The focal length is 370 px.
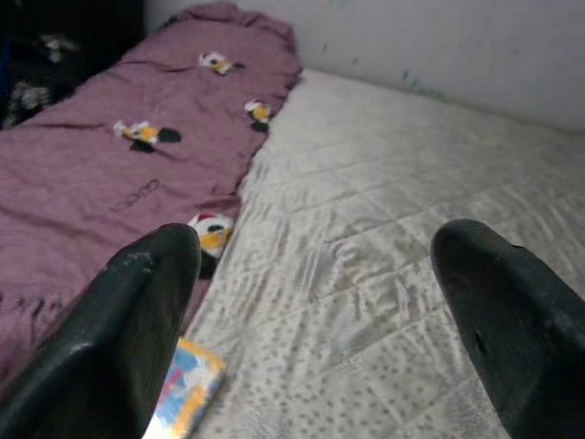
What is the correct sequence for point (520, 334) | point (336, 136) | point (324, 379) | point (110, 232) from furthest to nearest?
point (336, 136) → point (110, 232) → point (324, 379) → point (520, 334)

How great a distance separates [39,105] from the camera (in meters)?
1.121

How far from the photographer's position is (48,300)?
415 mm

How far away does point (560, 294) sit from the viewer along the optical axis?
2.46 inches

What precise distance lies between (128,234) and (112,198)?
10.2 centimetres

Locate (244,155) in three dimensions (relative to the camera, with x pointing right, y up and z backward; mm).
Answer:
(-110, 141, -808)

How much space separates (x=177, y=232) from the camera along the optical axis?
91mm

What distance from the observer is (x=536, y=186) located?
3.146 feet

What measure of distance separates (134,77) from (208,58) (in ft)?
0.794

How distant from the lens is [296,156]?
2.834ft

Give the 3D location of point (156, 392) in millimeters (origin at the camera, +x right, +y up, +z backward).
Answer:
(-29, -36, -77)

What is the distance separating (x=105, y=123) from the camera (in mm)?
800

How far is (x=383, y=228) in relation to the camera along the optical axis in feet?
2.343

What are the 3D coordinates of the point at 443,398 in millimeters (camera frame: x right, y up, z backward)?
(187, -224, -466)

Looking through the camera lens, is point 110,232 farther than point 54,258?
Yes

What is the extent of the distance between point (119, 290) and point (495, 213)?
0.898 m

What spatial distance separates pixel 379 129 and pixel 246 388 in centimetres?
81.9

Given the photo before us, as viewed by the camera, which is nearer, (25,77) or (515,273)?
(515,273)

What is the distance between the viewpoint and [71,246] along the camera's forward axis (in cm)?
52.2

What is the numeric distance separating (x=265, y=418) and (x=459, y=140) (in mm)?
966

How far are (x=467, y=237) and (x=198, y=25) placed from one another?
133.7 centimetres

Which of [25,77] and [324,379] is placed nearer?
[324,379]

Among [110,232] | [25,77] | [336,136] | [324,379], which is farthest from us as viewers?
[25,77]
